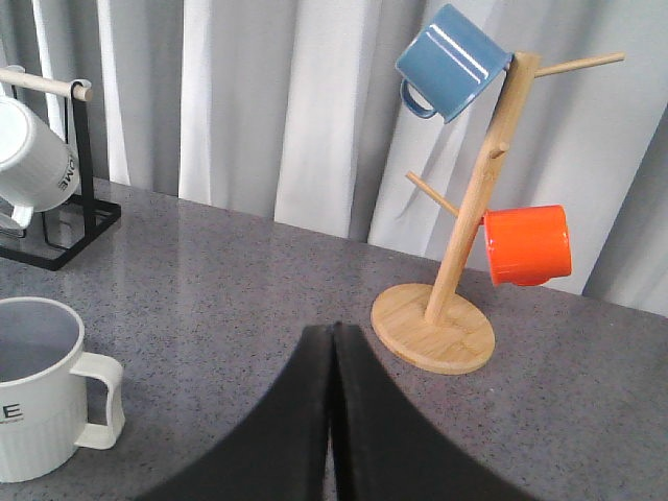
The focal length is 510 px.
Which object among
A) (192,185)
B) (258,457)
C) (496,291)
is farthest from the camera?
(192,185)

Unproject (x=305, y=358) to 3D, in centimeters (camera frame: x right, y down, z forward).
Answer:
(-0.5, 2.2, 9.5)

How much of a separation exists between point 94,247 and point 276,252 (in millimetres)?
205

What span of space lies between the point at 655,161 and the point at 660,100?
0.289ft

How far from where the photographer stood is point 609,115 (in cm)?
54.1

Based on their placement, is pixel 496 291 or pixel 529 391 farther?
pixel 496 291

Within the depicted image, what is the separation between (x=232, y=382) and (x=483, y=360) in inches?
9.71

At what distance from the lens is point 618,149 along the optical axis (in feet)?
1.814

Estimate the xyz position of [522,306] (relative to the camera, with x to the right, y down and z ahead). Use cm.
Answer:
(23.1, 8.2, 62.1)

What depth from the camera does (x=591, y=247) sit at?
618 mm

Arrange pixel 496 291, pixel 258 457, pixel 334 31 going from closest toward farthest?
pixel 258 457, pixel 334 31, pixel 496 291

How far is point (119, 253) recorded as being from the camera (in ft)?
1.908

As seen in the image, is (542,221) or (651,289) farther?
(651,289)

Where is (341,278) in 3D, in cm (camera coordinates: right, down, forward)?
(1.3, 4.7, 61.0)

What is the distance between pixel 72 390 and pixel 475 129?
468 mm

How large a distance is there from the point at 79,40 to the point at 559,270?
24.40 inches

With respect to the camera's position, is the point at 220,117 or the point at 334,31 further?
the point at 220,117

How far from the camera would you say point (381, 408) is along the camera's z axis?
0.258 ft

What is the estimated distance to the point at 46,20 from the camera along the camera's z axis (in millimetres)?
616

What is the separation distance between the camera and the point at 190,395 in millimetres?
432

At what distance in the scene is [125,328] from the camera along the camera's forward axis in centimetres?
48.5

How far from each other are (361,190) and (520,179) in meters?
0.198

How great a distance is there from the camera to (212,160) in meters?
0.677
